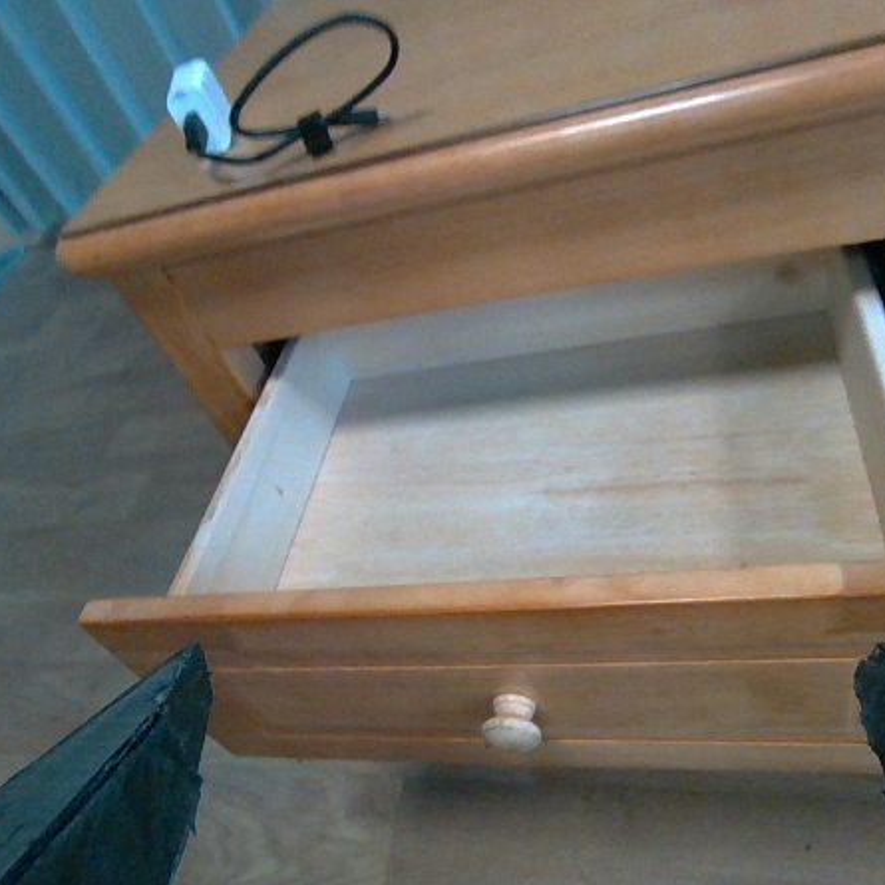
If I flick the small white charger at <195, 92> sideways toward whichever left-or-right border of the image is farthest, does it go right or left? right
If some code reports x(the small white charger at <195, 92>) > x(the round pale knob at <514, 732>) for this photo, which way across the image, left or right, does its x-axis run? left
If the gripper ignored the item closer to the image's bottom edge, which of the round pale knob at <514, 732> or the small white charger at <195, 92> would it pick? the small white charger
Compared with the spot now at the image centre, does the drawer at <641, 506> slip out of the picture later or earlier when the camera turns right? later
